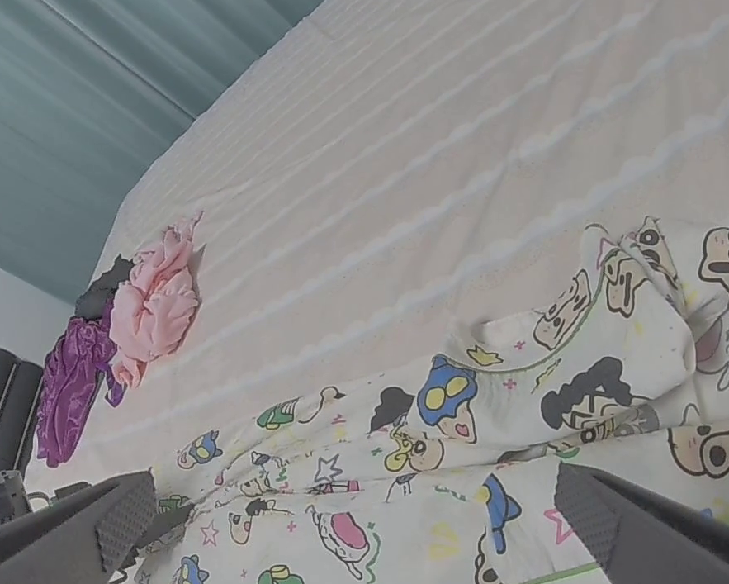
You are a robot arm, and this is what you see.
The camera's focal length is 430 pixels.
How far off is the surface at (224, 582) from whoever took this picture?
30.1 cm
